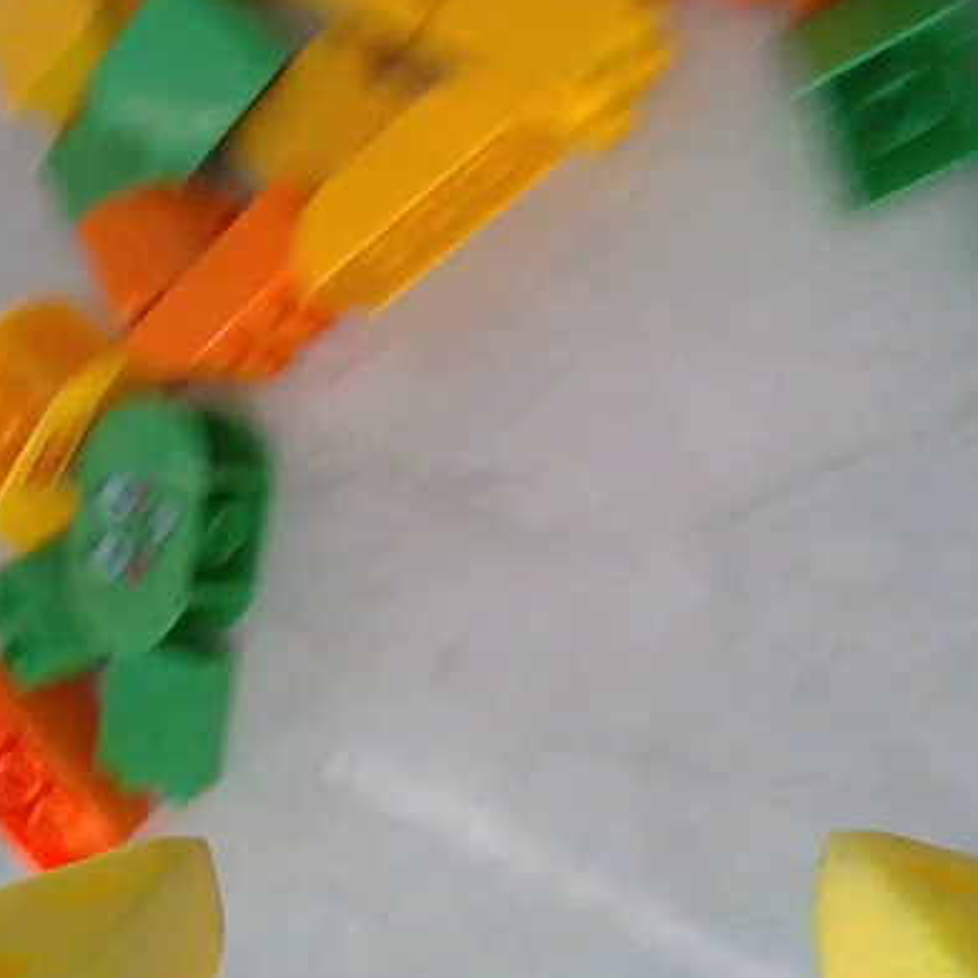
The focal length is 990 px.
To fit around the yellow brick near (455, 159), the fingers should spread 32 millimeters.
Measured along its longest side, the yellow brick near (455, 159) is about 64 millimeters.
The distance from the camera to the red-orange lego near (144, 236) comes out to 249 millimeters.
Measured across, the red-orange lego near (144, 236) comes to 37 millimeters.
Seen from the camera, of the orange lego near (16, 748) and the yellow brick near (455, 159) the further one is the orange lego.
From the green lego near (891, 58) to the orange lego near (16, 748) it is 268 millimeters.
